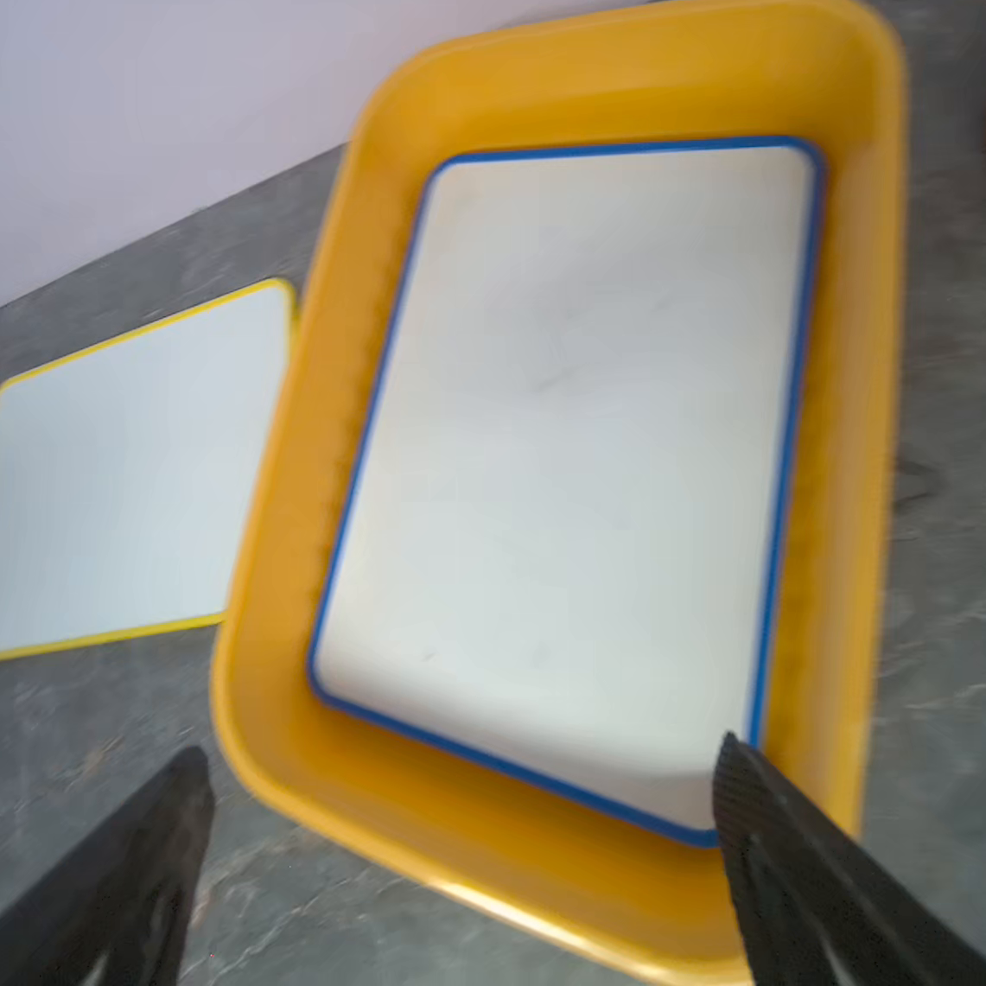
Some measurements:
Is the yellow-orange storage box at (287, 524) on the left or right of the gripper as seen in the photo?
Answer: left
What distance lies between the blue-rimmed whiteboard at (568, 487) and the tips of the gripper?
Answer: 20.2 cm
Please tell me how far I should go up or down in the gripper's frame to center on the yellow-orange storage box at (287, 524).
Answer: down 7.4 cm
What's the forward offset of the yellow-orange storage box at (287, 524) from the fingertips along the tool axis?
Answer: 18.6 cm
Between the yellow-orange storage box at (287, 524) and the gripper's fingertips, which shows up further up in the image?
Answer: the yellow-orange storage box at (287, 524)
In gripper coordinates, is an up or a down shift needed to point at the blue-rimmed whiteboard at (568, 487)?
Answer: down
